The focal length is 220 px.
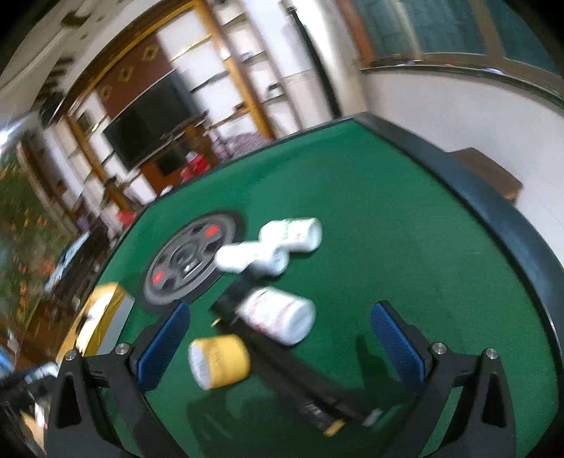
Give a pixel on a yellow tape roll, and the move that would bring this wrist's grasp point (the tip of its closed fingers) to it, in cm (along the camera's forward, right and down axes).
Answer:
(219, 364), offset (0.6, -4.7, 5.8)

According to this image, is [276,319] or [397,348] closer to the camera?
[397,348]

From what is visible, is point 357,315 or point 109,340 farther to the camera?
point 109,340

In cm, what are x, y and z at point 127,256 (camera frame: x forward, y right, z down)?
(47.0, -40.9, 5.1)

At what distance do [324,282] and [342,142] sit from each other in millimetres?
356

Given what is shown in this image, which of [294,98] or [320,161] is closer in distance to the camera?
[320,161]

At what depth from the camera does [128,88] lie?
1521 mm

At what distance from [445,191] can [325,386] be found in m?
0.25

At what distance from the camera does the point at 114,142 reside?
1819 millimetres

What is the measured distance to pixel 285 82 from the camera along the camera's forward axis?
5.773 feet

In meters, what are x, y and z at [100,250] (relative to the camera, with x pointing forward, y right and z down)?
(1.441, -1.610, 0.122)

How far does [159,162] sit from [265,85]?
58.80 inches

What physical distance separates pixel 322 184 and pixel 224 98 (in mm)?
2108

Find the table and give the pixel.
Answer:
[405,246]

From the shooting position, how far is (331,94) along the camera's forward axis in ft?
4.95

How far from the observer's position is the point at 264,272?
21.5 cm

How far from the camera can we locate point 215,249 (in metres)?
0.31

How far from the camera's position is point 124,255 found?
47.8 centimetres

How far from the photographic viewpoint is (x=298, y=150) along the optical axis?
19.49 inches
